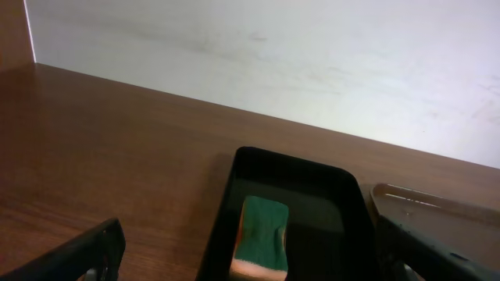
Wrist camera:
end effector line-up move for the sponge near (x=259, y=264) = 9 mm right, then 140 mm down.
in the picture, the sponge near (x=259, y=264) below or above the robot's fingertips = Below.
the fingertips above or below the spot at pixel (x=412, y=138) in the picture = Below.
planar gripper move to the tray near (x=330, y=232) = 106 mm right, then 185 mm down.
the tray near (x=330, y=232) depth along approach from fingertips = 177 mm.
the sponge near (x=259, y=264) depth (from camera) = 242 mm.
